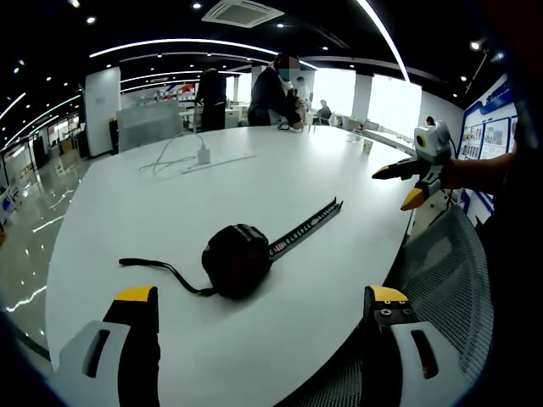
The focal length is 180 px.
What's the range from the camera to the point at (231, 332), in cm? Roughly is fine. I'd estimate 18cm.
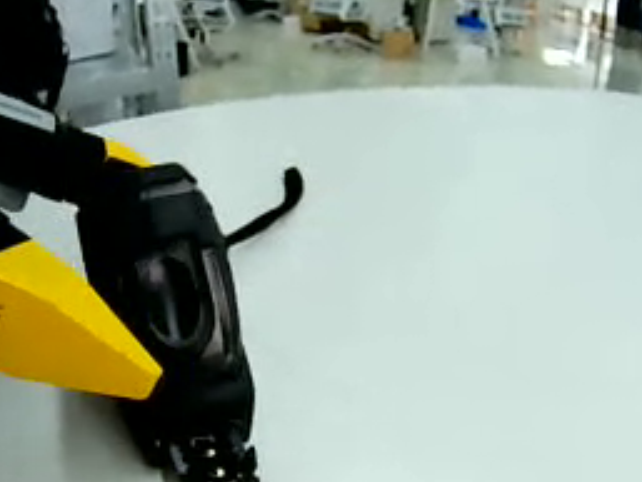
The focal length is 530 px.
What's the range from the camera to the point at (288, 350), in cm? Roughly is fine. I'd estimate 22cm.
